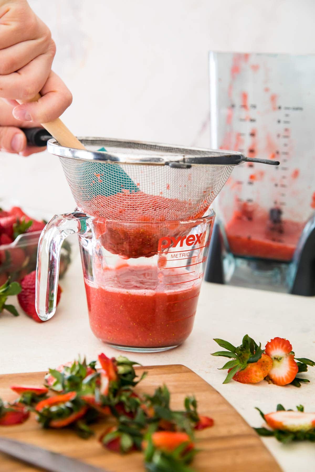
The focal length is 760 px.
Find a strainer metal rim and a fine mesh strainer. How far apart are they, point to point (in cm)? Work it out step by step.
Strainer metal rim: at (148, 159), depth ≈ 62.1 cm
Fine mesh strainer: at (145, 177), depth ≈ 64.9 cm
Offset in the image plane ≈ 1.3 cm
Depth offset = 64.9 - 62.1 = 2.8 cm
Straight-line distance = √(offset in the image plane² + depth offset²) = √(1.3² + 2.8²) = 3.1 cm
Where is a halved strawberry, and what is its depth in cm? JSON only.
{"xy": [245, 361], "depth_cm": 65.4}
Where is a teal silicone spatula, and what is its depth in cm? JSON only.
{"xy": [100, 169], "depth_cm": 64.9}
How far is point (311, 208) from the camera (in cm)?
85.8
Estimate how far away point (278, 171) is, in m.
0.860
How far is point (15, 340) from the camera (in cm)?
72.9
